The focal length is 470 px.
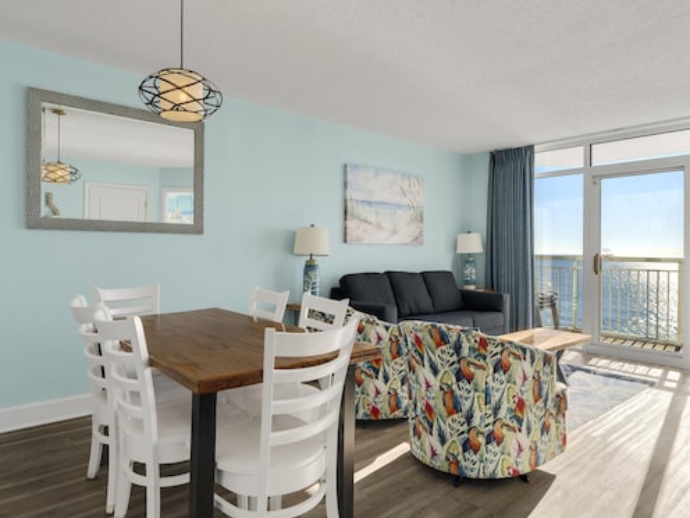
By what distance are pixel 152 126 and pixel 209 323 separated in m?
1.94

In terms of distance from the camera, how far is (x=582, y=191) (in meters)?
5.36

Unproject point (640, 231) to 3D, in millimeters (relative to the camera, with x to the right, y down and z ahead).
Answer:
(3165, -291, 4948)

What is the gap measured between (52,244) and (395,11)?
2678 millimetres

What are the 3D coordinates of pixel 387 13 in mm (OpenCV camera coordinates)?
(235, -1351, 2573)

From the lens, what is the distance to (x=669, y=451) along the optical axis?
109 inches

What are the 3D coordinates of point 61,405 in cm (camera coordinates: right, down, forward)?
(-194, 100, 332)

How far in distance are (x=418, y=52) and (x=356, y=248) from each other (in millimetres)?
2450

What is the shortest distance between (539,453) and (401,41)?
8.12ft

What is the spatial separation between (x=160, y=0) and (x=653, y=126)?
4633 millimetres

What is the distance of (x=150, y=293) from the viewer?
309cm

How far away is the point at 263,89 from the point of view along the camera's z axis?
3.90 metres

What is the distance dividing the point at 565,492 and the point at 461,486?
0.50 metres

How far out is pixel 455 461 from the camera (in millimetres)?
2356

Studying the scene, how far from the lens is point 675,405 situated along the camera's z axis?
3.58 m

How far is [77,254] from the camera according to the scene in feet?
11.0

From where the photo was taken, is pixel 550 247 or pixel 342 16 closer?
pixel 342 16

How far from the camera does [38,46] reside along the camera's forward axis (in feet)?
10.4

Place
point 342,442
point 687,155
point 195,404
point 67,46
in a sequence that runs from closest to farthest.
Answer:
point 195,404
point 342,442
point 67,46
point 687,155

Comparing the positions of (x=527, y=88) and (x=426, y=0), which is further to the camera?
(x=527, y=88)

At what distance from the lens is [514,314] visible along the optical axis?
5737 mm

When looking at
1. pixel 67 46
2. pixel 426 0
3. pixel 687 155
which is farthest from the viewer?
pixel 687 155
